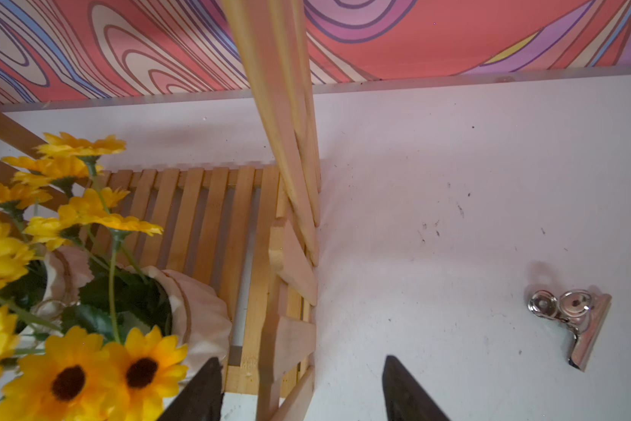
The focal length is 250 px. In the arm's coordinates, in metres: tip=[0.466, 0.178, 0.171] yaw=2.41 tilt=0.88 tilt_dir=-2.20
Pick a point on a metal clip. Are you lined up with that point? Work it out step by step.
Metal clip: at (580, 309)
Spot straight below the gripper: (325, 355)
Gap right in the picture ≈ 0.207 m
Gap up in the picture ≈ 0.034 m
Picture right, in the arm's axes = (cos(yaw), sin(yaw)) = (cos(2.41), sin(2.41)) = (-0.744, 0.668)
Picture up, in the arm's axes = (-sin(yaw), cos(yaw)) = (-0.668, -0.744)
Move = gap right × picture right + gap up × picture up = 0.207 × (-0.744, 0.668) + 0.034 × (-0.668, -0.744) = (-0.177, 0.113) m
New position = tip + move = (0.466, 0.178) + (-0.177, 0.113) = (0.289, 0.291) m
Length of the move = √((-0.177)² + 0.113²) = 0.210 m
Lined up (within 0.02 m)? 0.210 ≥ 0.02, so no
